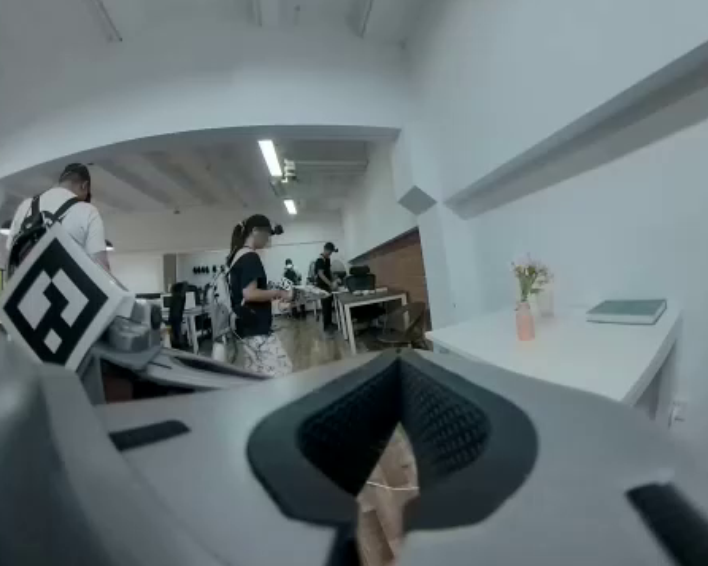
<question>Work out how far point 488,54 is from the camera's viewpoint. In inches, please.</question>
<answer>~29.4 inches</answer>
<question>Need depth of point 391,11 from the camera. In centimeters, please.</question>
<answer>~118.2 centimeters</answer>
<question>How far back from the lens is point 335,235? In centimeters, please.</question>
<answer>~584.0 centimeters</answer>
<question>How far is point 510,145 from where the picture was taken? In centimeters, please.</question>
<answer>~82.1 centimeters</answer>
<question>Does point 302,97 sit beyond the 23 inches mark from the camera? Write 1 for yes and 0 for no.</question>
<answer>1</answer>
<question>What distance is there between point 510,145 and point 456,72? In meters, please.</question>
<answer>~0.719 meters</answer>
